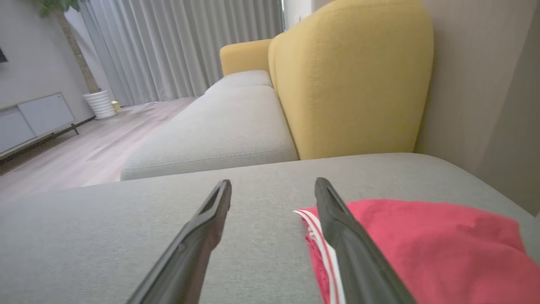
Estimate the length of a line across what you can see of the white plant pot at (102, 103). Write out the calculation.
Physical size: about 27.5 cm
Opposite edges: (91, 108), (110, 100)
Size in the image = sqrt((110 - 91)^2 + (108 - 100)^2) = 21 px
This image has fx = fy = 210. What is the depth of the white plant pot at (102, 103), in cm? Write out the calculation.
Depth = focal length * physical size / size in the image = 210 * 27.5 / 21 = 275.0 cm
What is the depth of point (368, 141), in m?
0.535
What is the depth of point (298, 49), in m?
0.543
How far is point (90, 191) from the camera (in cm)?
44.6
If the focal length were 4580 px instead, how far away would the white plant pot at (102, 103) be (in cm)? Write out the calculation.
Depth = focal length * physical size / size in the image = 4580 * 27.5 / 21 = 5997.6 cm
